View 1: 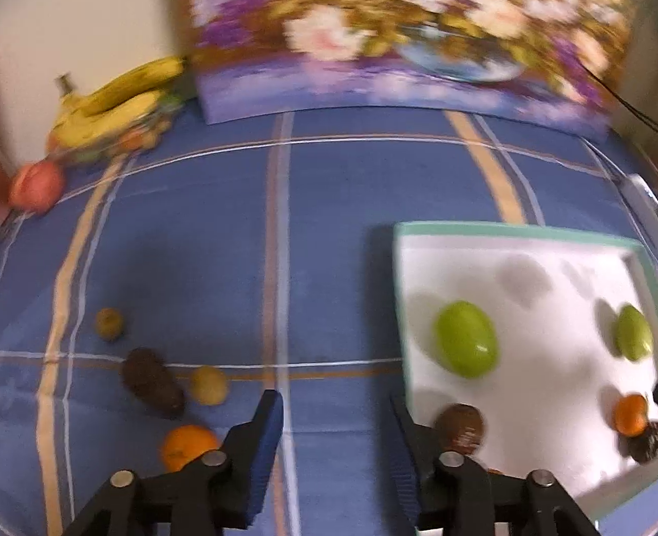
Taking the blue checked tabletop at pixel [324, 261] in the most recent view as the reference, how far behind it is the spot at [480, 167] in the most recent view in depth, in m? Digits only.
0.047
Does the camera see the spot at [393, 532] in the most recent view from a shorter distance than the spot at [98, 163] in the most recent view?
Yep.
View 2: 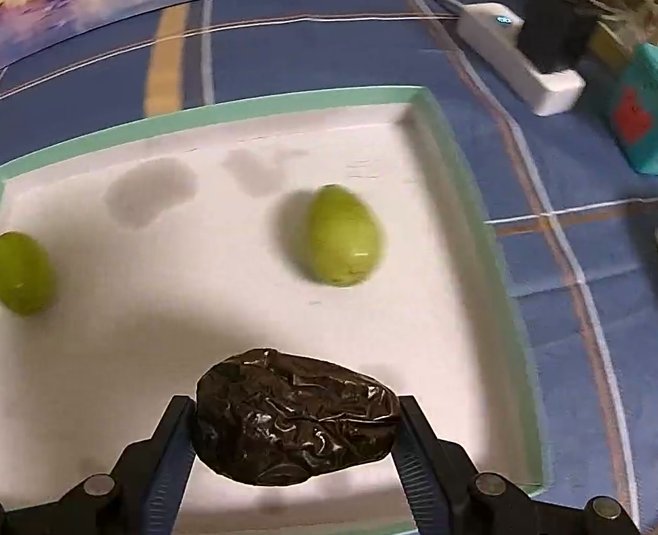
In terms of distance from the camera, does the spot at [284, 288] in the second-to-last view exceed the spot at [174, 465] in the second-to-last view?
Yep.
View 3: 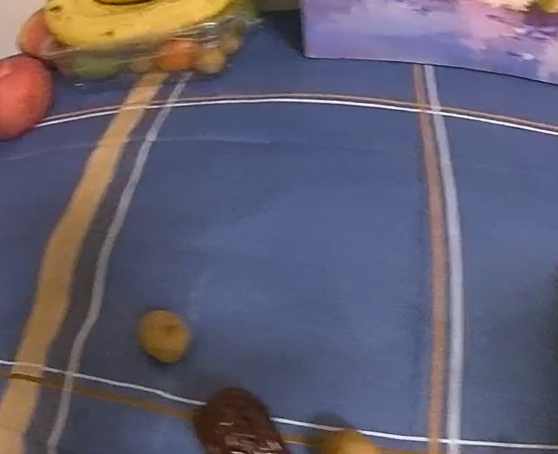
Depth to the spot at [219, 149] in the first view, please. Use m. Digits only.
0.318
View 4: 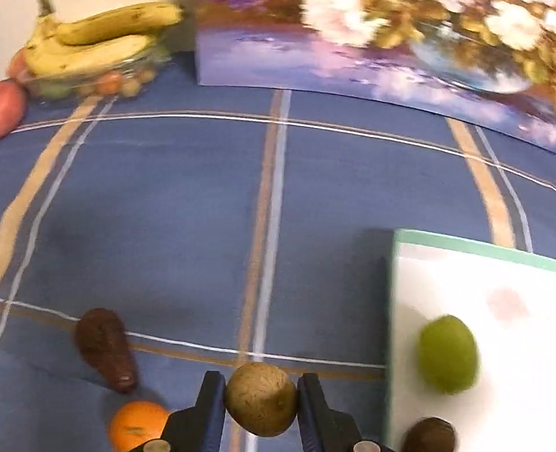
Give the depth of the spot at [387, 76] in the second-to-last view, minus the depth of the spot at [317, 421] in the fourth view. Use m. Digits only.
0.268
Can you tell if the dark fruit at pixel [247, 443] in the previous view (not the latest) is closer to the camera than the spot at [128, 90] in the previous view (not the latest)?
Yep.
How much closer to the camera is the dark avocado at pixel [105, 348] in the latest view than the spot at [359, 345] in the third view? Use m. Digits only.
0.034
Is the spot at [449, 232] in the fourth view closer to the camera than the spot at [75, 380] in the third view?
Nope.
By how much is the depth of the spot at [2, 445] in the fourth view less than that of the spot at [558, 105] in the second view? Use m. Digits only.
0.127
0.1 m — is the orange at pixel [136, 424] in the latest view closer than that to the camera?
Nope.
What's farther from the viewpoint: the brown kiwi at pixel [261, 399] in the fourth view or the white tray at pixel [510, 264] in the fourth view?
white tray
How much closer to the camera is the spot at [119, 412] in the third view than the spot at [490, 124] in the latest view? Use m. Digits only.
0.174
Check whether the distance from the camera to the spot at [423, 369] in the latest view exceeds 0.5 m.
Nope.
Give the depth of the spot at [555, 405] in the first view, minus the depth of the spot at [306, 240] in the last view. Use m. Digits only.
-0.087
